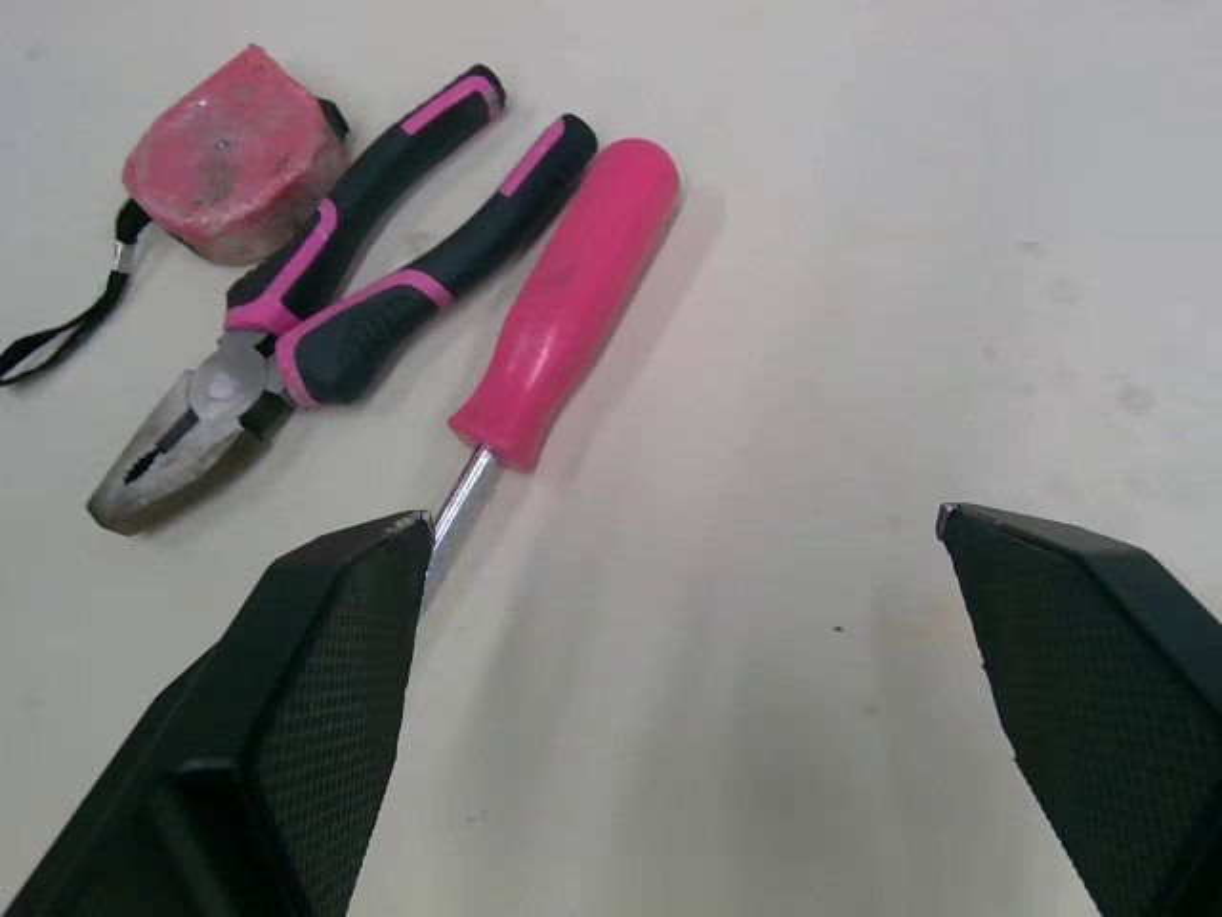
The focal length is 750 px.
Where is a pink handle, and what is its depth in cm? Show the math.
Location: (566, 310)
Edge pixels: (531, 277), (614, 324)
Apparent size = sqrt((614 - 531)^2 + (324 - 277)^2) = 95 px
Actual size: about 2.1 cm
Distance from the camera = focal length * actual size / apparent size = 750 * 2.1 / 95 = 16.6 cm
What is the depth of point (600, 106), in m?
0.202
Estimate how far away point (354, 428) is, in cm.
17.7
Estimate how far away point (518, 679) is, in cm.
14.8
